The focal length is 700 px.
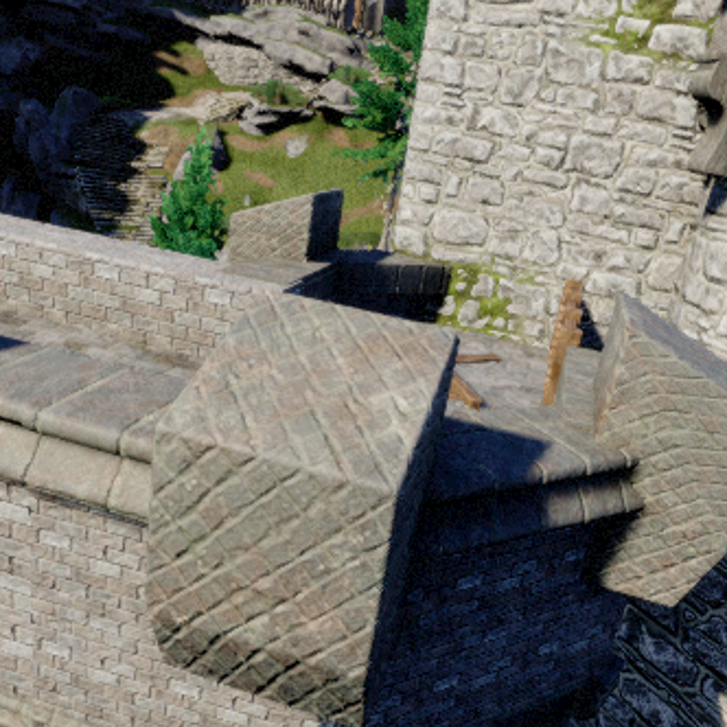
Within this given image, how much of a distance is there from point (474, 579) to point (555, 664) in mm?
1726

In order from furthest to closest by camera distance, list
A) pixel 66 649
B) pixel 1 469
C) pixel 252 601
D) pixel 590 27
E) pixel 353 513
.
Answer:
pixel 590 27 → pixel 66 649 → pixel 1 469 → pixel 252 601 → pixel 353 513

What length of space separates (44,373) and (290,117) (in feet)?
111

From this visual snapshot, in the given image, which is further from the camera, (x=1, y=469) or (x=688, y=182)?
(x=688, y=182)

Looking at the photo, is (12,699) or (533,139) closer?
(12,699)

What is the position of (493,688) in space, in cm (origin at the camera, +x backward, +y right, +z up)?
(-585, 112, -275)

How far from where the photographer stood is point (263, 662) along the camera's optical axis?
4070 millimetres

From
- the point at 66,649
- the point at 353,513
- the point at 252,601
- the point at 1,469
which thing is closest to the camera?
the point at 353,513

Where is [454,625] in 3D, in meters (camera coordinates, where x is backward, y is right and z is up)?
(-5.28, 0.71, -1.99)

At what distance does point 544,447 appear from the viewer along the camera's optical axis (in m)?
5.32

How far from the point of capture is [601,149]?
10.5 m

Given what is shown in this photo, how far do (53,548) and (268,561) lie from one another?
2135mm

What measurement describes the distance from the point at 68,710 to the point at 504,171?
9.09m

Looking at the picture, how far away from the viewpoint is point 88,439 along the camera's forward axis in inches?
184

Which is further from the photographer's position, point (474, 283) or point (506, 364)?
point (474, 283)

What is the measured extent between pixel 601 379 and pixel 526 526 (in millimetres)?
1804

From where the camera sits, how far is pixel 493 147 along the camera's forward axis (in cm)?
1093

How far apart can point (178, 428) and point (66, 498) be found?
60.1 inches

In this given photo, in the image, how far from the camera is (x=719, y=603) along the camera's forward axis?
30.1 ft

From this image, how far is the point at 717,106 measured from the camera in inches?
335

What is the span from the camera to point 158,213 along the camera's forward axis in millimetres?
33713

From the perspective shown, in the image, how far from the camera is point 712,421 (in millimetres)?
5219

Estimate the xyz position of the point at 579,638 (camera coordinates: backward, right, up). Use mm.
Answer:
(-6218, 1966, -2485)
